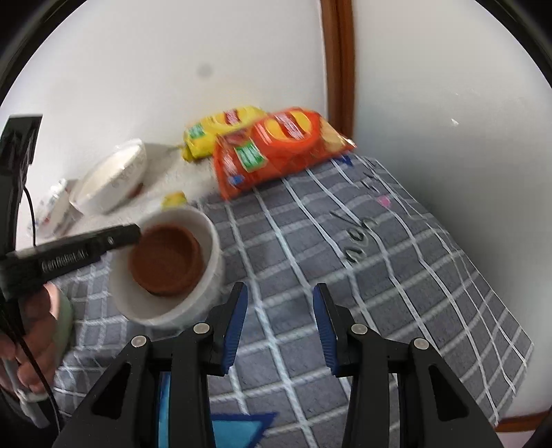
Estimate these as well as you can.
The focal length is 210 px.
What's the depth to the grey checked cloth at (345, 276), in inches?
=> about 7.2 in
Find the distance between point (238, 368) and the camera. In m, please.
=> about 0.154 m
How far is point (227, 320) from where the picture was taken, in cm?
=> about 7.7 cm
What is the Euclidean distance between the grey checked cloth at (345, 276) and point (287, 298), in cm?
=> about 5.6 cm
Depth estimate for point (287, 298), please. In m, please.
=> about 0.176 m
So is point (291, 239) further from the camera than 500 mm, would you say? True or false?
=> false
